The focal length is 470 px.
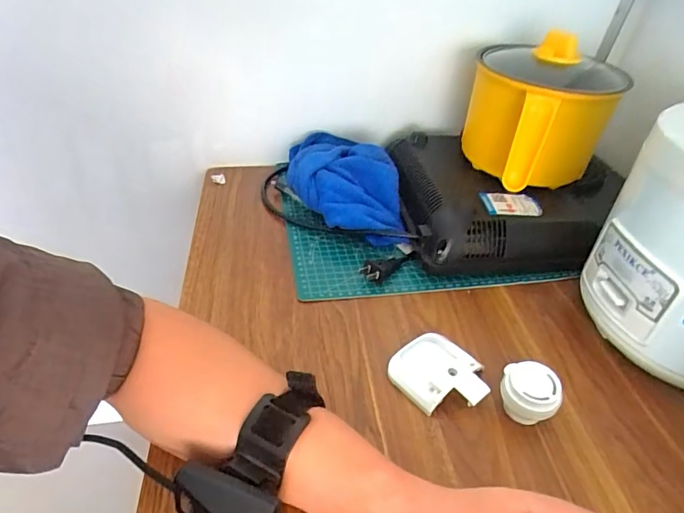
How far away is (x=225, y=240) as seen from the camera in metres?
0.553

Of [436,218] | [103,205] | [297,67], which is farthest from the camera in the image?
[103,205]

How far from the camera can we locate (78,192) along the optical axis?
141.7 cm

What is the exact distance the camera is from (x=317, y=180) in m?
0.572

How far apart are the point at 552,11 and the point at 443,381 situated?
0.494m

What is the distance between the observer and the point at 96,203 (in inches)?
55.96

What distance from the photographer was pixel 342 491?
279 millimetres

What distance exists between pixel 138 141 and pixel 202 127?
23.4cm

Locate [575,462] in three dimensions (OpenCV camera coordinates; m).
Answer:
(0.180, 0.159, 0.362)

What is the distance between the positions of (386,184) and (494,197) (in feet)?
0.420

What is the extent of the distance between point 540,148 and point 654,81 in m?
0.364

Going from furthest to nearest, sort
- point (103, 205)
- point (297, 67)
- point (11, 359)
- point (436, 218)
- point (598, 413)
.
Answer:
1. point (103, 205)
2. point (297, 67)
3. point (436, 218)
4. point (598, 413)
5. point (11, 359)

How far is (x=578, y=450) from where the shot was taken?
36.8cm

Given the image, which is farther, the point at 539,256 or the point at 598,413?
the point at 539,256

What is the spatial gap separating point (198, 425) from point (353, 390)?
0.141 metres

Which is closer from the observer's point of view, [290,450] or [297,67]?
[290,450]

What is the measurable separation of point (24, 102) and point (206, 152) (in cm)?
52.5

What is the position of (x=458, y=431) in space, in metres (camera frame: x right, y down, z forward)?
(0.092, 0.138, 0.371)

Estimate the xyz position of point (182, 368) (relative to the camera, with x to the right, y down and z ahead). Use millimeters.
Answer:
(-108, 75, 316)

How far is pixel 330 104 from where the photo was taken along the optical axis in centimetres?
84.7

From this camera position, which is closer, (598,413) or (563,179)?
(598,413)

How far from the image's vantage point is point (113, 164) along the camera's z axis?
1363 millimetres

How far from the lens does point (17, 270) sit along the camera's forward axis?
0.826 feet
